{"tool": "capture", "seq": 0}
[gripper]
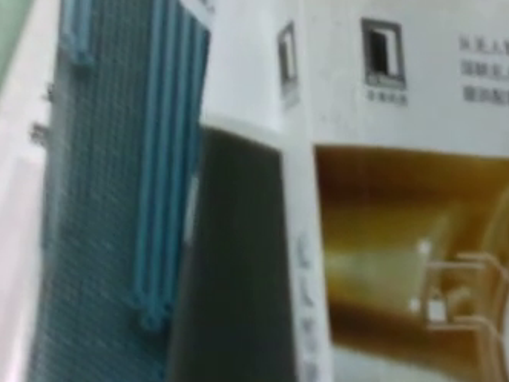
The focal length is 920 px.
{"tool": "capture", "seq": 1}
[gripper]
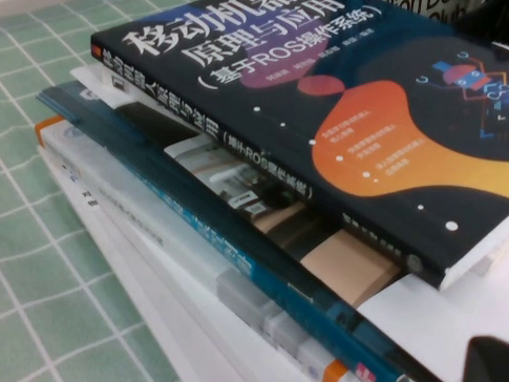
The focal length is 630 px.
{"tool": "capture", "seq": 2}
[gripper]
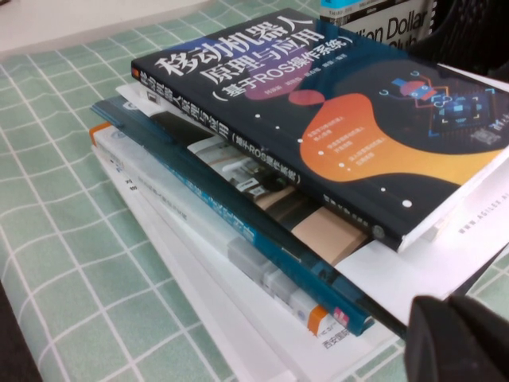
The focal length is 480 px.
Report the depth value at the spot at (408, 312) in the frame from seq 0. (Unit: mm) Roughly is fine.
approximately 154 mm
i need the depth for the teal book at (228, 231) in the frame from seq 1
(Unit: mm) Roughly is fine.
approximately 300 mm
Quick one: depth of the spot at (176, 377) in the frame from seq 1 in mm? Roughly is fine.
approximately 350 mm
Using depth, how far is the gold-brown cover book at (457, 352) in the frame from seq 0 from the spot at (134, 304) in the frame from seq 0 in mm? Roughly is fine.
approximately 57 mm
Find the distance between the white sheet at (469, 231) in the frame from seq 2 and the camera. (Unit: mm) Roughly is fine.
approximately 281 mm
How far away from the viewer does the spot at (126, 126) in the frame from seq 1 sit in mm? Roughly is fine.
approximately 364 mm
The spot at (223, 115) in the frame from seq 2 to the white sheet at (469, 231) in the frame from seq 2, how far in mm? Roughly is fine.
approximately 168 mm
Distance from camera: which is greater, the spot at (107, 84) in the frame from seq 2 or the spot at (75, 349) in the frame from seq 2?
the spot at (107, 84) in the frame from seq 2
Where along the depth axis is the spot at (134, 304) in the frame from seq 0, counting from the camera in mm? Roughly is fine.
approximately 165 mm
